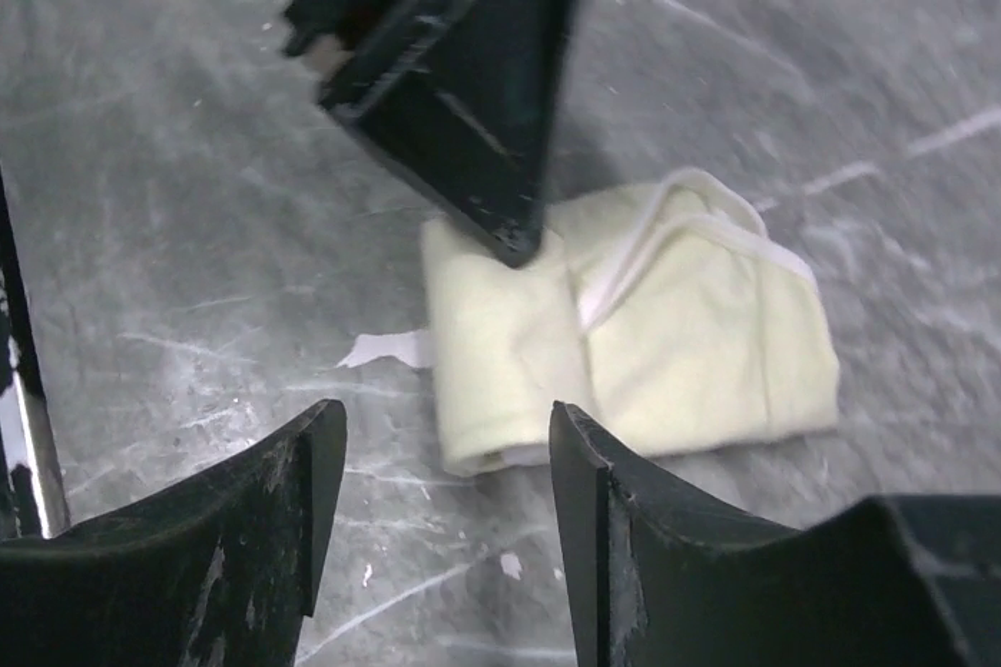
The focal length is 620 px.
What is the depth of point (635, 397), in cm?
20.2
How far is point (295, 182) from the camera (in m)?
0.239
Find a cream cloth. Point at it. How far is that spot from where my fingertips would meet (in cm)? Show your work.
Where the fingertips would meet: pixel (448, 418), depth: about 14.9 cm
Cream cloth: pixel (686, 351), depth: about 20.4 cm
Forward = object depth - fingertip depth = 20.4 - 14.9 = 5.5 cm
Right of the fingertips: about 7.6 cm
Down from the fingertips: about -1.5 cm
Total distance = sqrt(forward^2 + right^2 + down^2) = sqrt(5.5^2 + 7.6^2 + (-1.5)^2) = 9.5 cm
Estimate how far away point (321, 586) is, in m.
0.201
